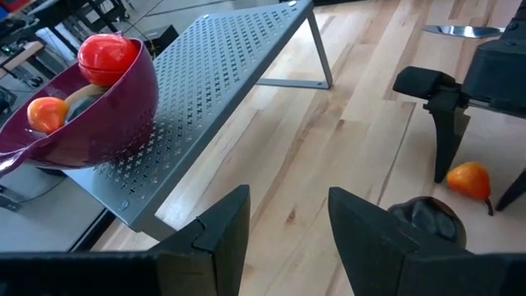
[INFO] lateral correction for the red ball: left
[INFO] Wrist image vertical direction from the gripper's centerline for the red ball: up
